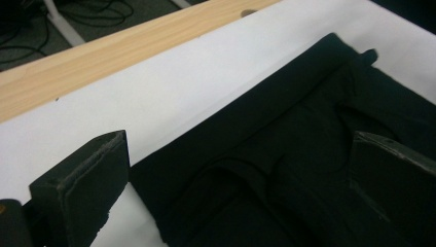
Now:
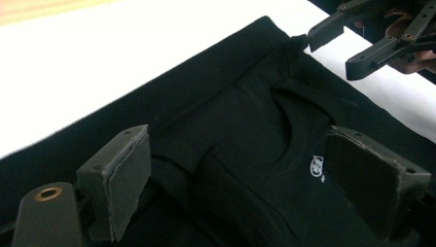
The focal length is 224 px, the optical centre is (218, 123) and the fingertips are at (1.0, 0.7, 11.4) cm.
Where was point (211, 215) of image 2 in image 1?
[282, 208]
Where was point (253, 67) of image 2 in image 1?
[319, 86]
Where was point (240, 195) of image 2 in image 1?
[305, 195]
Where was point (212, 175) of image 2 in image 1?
[284, 178]
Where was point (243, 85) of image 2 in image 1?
[309, 103]
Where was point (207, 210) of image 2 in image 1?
[279, 203]
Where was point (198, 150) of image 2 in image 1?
[273, 158]
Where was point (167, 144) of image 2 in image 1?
[249, 152]
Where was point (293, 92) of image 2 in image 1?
[356, 109]
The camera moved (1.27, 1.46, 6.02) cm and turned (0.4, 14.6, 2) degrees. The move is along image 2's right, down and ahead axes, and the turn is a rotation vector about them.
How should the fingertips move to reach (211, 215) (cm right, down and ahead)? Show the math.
In image 1: (282, 208)
Lens distortion: small
With the camera's turn undone = (282, 208) rotated by (-0.4, -14.6, -2) degrees = (226, 205)
Parallax in x = 226 − 211 = 15 px
Pixels from centre = 226 − 218 = 8 px
Depth = (focal length × move right − pixels from centre × move ahead) / parallax = (224 × 1.27 − 8 × 6.02) / 15 = (284.48 − 48.16) / 15 = 236.32 / 15 = 15.8 cm
Right of the camera = (x − centre x) × depth / focal length = (211 − 218) × 15.8 / 224 = -0.5 cm
Down from the camera = (y − centre y) × depth / focal length = (215 − 123) × 15.8 / 224 = 6.5 cm
Offset = (right, down, depth) − fingertips = (-0.5, 6.5, 15.8) − (1.0, 0.7, 11.4) = (-1.5, 5.8, 4.4) cm
Would closing now pinch that exact spot? no
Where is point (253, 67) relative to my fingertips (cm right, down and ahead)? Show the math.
In image 1: (319, 86)
Lens distortion: small
With the camera's turn undone = (319, 86) rotated by (-0.4, -14.6, -2) degrees = (255, 88)
Parallax in y = 88 − 67 = 21 px
Pixels from centre = 88 − 123 = -35 px
Depth = (focal length × move down − pixels from centre × move ahead) / parallax = (224 × 1.46 − (-35) × 6.02) / 21 = (327.04 − (-210.7)) / 21 = 537.74 / 21 = 25.6 cm
Right of the camera = (x − centre x) × depth / focal length = (253 − 218) × 25.6 / 224 = 4.0 cm
Down from the camera = (y − centre y) × depth / focal length = (67 − 123) × 25.6 / 224 = -6.4 cm
Offset = (right, down, depth) − fingertips = (4.0, -6.4, 25.6) − (1.0, 0.7, 11.4) = (3.0, -7.1, 14.2) cm
Would closing now pinch that exact spot? no
